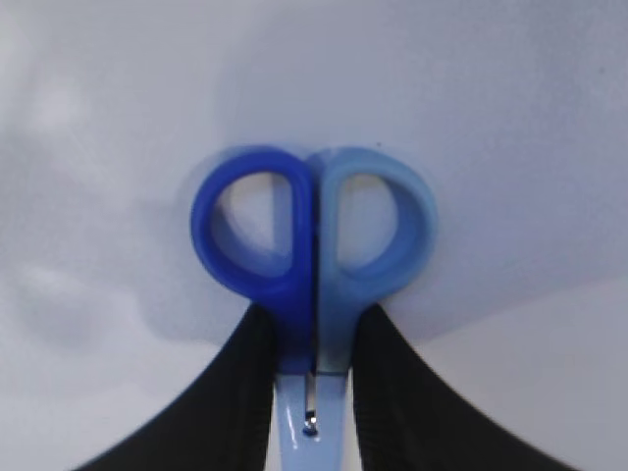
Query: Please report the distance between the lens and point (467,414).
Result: 7.3 cm
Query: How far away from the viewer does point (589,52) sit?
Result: 9.1 cm
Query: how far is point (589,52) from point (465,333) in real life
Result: 6.8 cm
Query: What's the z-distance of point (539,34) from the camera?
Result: 9.0 cm
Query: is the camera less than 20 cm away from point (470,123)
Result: yes
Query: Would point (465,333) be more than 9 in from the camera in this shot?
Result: no
